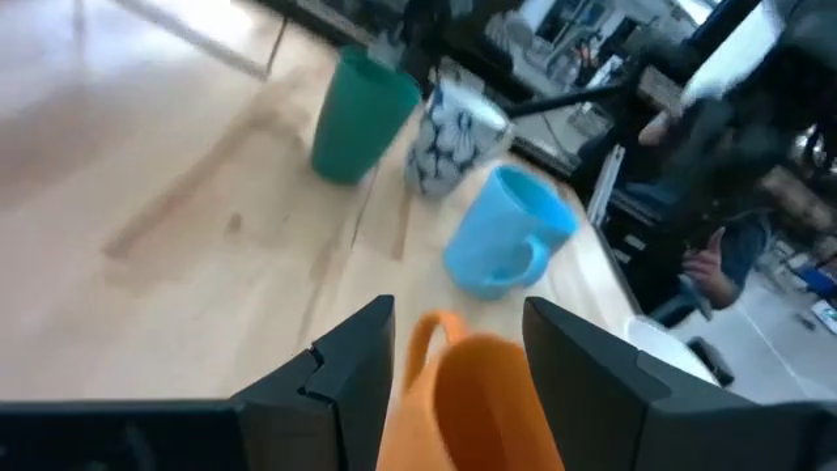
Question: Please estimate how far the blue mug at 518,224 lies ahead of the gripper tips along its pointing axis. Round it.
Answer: Roughly 23 cm ahead of the tips.

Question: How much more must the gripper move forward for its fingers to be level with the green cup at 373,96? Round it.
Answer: 27 cm forward.

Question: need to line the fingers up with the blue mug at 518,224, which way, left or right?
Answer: From what I can see, right.

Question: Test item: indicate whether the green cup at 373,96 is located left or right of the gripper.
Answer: For the green cup at 373,96, it's left.

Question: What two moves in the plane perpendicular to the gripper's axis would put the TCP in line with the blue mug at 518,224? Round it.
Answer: The sideways and vertical offset from the gripper's axis to the blue mug at 518,224 is 7 cm right and 5 cm down.

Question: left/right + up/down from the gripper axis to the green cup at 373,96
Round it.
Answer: Move the gripper 5 cm left and 5 cm up.

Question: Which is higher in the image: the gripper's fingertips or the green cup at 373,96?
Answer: The green cup at 373,96 is higher in the image.

